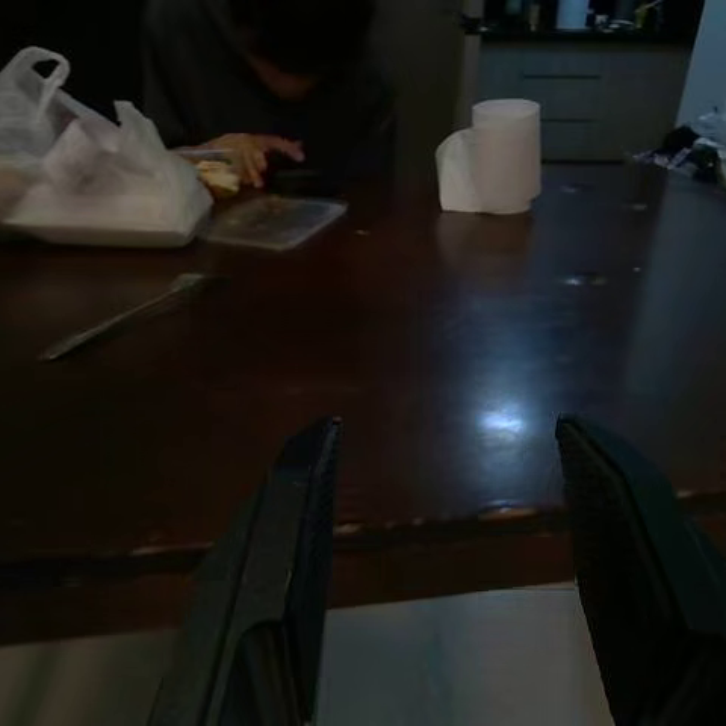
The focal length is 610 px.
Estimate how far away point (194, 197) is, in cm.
62.5
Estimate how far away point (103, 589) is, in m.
0.267
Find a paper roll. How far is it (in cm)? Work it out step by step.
Pixel: (504, 156)
Edge pixels: (434, 157), (540, 157)
Span in pixels = 540 - 434 = 106 px
Actual span ≈ 13.0 cm
Distance from the camera = focal length * actual span / span in pixels = 610 * 13.0 / 106 = 74.8 cm
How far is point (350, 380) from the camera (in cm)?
37.4
